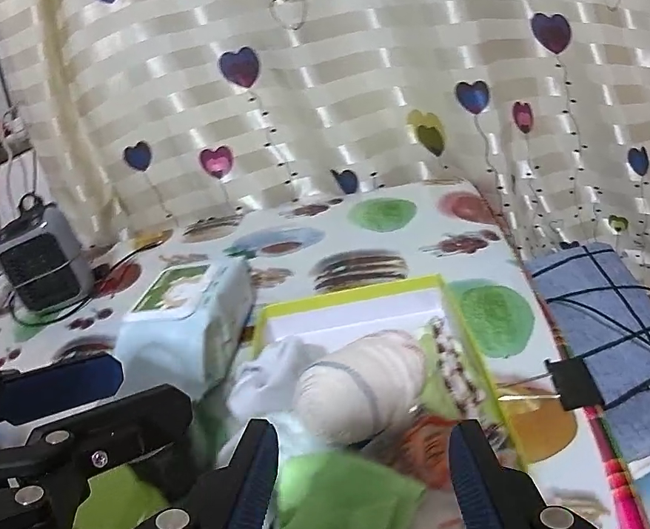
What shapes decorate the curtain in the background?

The curtain is decorated with colourful hearts on dotted, string-like lines.

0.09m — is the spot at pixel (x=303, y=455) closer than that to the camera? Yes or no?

no

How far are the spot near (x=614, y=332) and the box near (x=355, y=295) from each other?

0.408m

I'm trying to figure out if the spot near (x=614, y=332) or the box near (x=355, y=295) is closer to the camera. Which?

the box

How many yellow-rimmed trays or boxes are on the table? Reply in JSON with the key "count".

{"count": 1}

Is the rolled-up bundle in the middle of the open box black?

No, the bundle is a pale, whitish colour.

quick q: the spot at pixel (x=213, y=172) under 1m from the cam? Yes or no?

yes

